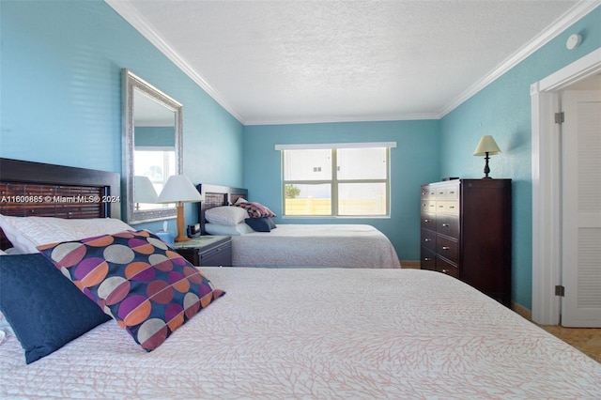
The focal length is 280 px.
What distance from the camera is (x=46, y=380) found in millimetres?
658

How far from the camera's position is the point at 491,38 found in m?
2.42

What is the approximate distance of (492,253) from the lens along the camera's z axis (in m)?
2.88

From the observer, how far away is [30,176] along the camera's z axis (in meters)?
1.24

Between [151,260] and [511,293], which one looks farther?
[511,293]

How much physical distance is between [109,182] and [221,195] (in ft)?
6.37

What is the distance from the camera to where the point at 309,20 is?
2113mm

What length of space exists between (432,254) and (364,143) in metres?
2.09

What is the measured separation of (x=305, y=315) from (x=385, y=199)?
4152 mm

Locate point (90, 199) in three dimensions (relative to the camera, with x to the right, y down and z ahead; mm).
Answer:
(-1225, -3, 1625)

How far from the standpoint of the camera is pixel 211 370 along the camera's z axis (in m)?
0.69

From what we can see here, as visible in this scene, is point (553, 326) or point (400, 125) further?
point (400, 125)

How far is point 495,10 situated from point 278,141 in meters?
3.42

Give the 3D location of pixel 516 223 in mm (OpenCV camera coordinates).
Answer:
(2151, 229, 2768)

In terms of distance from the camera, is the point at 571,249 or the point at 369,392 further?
the point at 571,249

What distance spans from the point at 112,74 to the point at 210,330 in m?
1.83

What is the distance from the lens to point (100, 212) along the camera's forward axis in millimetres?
1706

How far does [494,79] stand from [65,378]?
161 inches

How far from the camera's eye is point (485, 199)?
2.86 m

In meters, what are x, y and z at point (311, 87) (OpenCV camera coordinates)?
(0.13, -1.38, 3.42)

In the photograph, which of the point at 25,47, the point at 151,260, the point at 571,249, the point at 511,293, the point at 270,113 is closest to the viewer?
the point at 151,260

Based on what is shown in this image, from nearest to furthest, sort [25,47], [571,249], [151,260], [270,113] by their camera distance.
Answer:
[151,260], [25,47], [571,249], [270,113]

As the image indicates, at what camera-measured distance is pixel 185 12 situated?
6.62 ft
